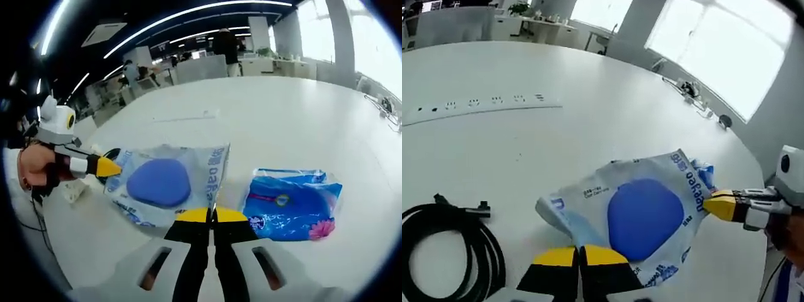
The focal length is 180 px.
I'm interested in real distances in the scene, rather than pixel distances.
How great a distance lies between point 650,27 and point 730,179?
263.6 centimetres

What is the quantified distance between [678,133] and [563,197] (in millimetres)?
456

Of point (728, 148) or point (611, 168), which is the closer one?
point (611, 168)

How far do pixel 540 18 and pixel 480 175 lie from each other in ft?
10.92

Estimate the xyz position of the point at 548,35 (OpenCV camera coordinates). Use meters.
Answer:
(-0.926, -2.187, 2.759)

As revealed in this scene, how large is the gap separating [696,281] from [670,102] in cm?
71.5

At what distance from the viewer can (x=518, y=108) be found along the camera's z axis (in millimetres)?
274

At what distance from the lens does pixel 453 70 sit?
294 millimetres

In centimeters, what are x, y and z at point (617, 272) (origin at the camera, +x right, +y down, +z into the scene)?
(0.9, 5.8, 7.2)

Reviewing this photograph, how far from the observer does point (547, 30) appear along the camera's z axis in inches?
107.31

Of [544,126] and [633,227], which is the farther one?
[544,126]

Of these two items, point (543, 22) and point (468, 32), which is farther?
point (543, 22)

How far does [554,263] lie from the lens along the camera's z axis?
79 mm

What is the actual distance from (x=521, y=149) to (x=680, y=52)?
2.56 metres

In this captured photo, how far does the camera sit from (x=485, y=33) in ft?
5.87

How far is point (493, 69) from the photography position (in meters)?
0.36

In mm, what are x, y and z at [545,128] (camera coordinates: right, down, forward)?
(-86, -34, 261)

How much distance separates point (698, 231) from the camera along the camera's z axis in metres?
0.23

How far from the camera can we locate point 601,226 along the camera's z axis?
0.13 metres

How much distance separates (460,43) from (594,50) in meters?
2.66

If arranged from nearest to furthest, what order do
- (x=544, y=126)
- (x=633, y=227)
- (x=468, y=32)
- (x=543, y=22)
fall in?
(x=633, y=227)
(x=544, y=126)
(x=468, y=32)
(x=543, y=22)

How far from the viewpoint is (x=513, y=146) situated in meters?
0.21

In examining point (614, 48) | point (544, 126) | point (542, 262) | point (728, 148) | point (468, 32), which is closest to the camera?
point (542, 262)
